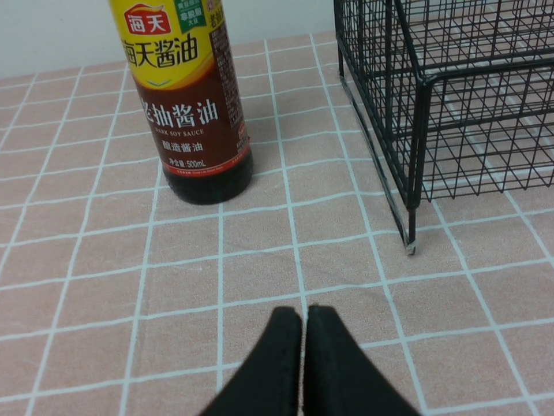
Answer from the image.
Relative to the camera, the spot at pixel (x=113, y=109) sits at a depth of 0.50 m.
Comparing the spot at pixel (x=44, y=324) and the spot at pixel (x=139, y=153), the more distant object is the spot at pixel (x=139, y=153).
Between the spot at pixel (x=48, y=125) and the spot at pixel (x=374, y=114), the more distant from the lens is the spot at pixel (x=48, y=125).
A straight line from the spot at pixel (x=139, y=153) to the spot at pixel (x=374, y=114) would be 0.20 m long.
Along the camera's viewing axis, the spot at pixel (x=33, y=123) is 0.49 m out.
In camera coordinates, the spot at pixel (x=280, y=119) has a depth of 0.46 m.
